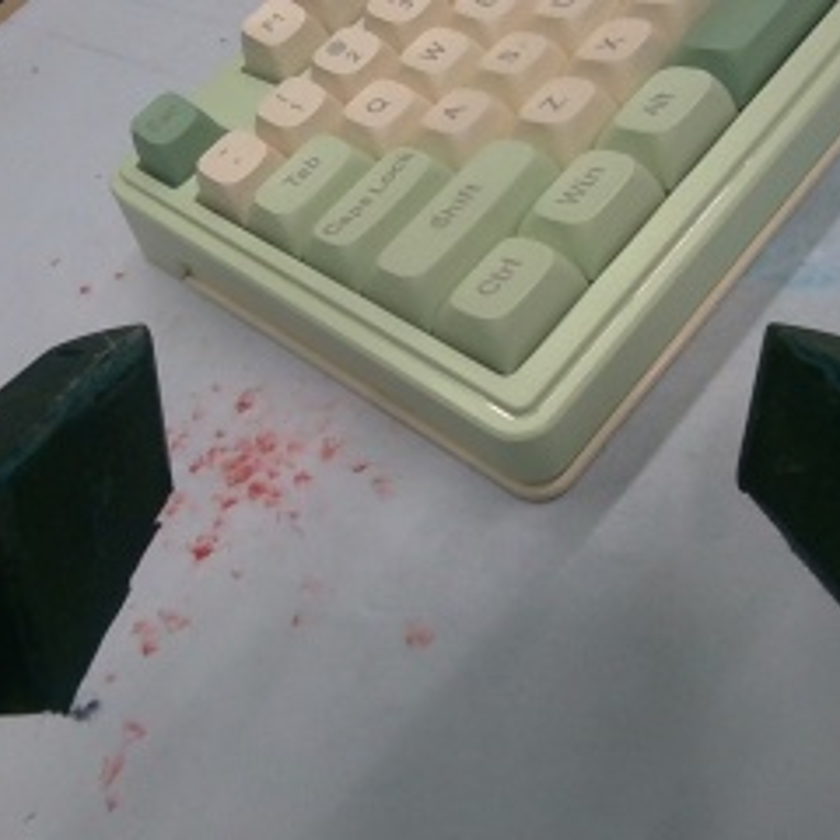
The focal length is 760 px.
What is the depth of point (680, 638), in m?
0.117
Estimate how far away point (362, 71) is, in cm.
17.2
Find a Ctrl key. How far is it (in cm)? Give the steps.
Location: (516, 292)
Opposite edges: (468, 352), (550, 253)
Span in pixels = sqrt((550 - 468)^2 + (352 - 253)^2) = 129 px
Real span: about 2.2 cm
Depth = focal length * real span / span in pixels = 760 * 2.2 / 129 = 13.0 cm
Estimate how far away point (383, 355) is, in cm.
13.8
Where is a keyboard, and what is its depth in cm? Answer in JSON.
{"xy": [470, 187], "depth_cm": 14.3}
